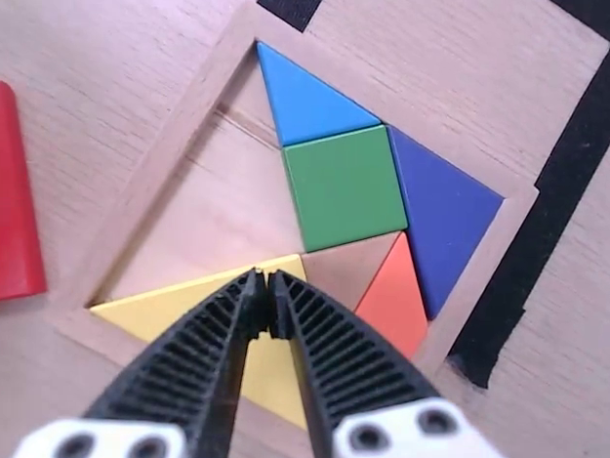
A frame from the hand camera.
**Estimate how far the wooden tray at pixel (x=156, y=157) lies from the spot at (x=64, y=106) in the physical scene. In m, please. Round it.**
roughly 0.04 m

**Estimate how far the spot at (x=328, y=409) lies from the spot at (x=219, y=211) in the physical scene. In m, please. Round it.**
roughly 0.08 m

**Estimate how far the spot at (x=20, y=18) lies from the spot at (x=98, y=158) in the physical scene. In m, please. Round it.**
roughly 0.05 m

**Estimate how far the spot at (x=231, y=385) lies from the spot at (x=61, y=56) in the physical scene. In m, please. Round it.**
roughly 0.12 m

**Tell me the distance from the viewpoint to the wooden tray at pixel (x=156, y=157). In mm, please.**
roughly 146 mm

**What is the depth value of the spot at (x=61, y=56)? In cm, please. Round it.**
roughly 15 cm

